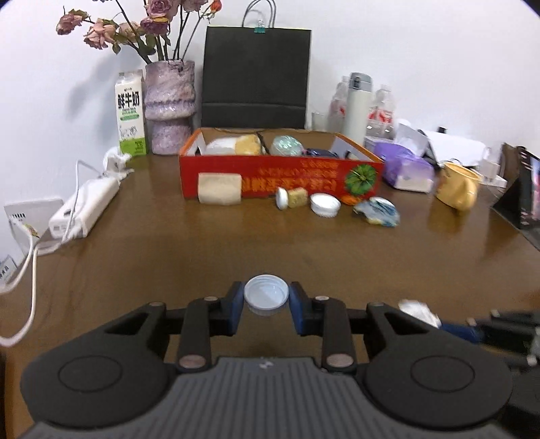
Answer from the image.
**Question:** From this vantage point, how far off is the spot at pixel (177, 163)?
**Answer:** Approximately 52.7 centimeters.

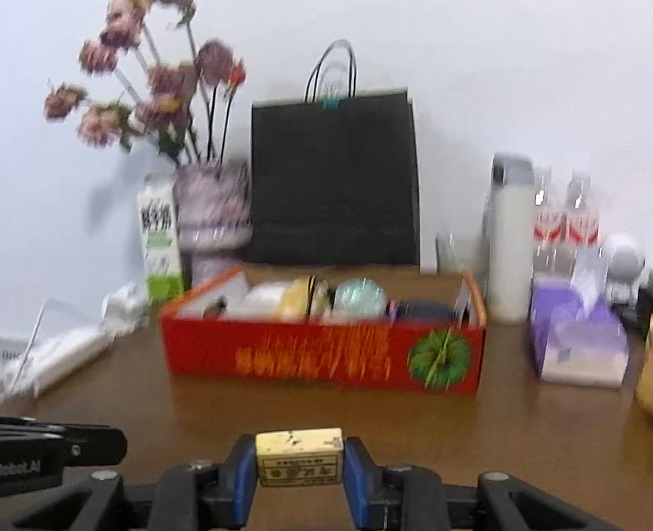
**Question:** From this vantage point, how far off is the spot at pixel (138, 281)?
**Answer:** Approximately 90.7 centimeters.

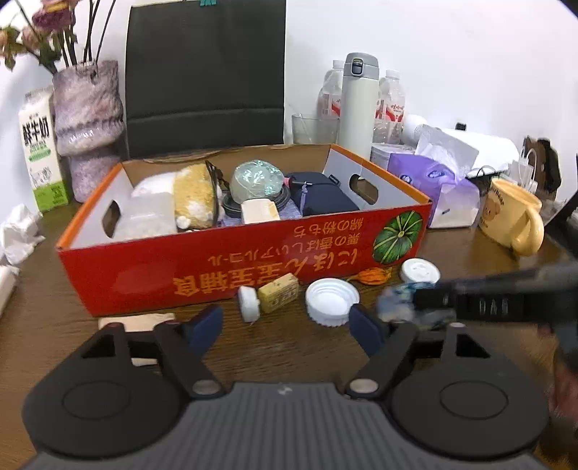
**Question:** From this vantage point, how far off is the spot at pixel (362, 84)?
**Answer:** Approximately 38.2 centimeters.

